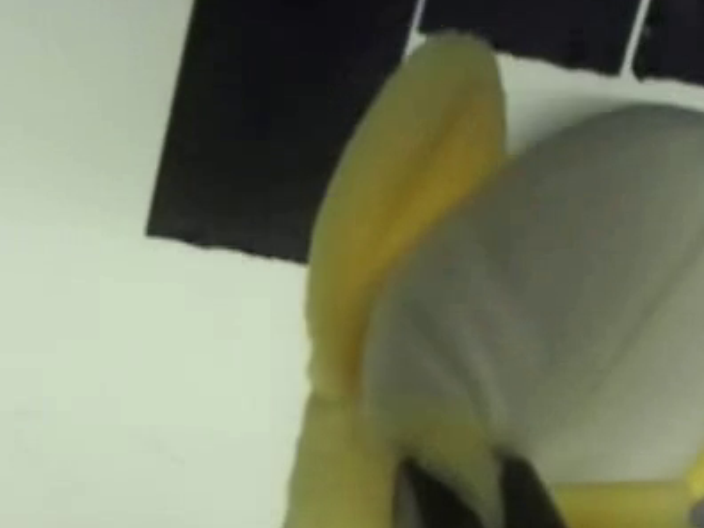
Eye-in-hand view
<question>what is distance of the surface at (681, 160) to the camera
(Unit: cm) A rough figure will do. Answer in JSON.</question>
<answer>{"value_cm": 18}</answer>
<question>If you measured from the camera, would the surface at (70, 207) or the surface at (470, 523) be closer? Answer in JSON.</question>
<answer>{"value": "surface at (470, 523)"}</answer>
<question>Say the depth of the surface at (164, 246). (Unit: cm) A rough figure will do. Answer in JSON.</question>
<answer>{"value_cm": 31}</answer>
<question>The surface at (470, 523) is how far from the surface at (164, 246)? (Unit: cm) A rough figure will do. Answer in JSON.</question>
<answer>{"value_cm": 18}</answer>
